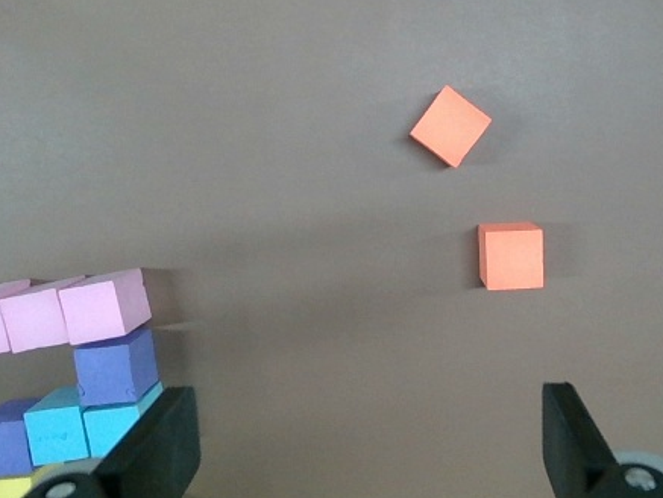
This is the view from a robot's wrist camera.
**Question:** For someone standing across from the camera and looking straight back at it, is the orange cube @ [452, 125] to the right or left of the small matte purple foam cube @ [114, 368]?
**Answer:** left

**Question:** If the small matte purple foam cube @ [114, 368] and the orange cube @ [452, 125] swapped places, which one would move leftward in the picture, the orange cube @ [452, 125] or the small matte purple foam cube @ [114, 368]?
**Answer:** the orange cube

